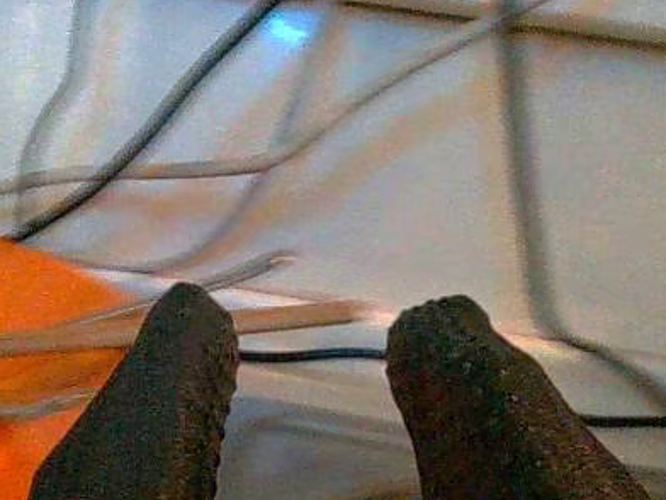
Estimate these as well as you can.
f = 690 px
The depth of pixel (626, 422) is 37 cm.
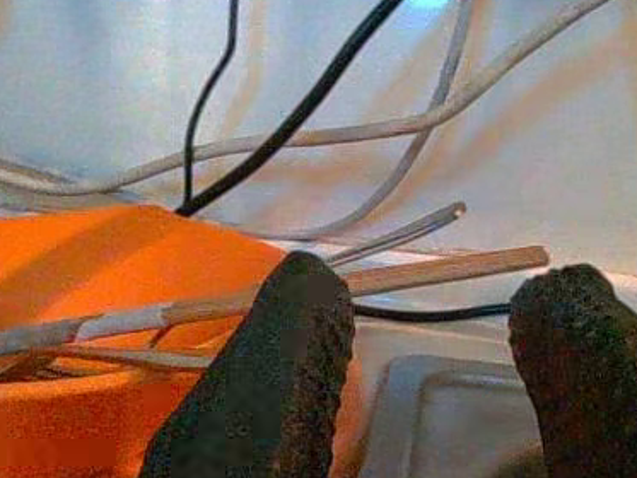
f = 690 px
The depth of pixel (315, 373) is 8 cm.
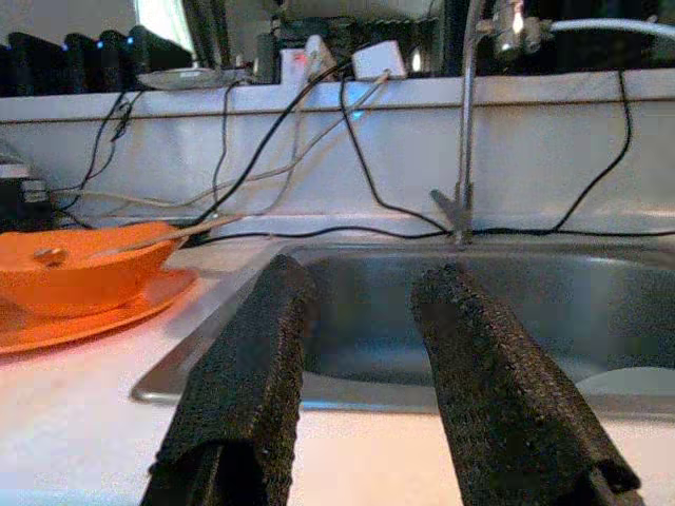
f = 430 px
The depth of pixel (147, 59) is 70 cm.
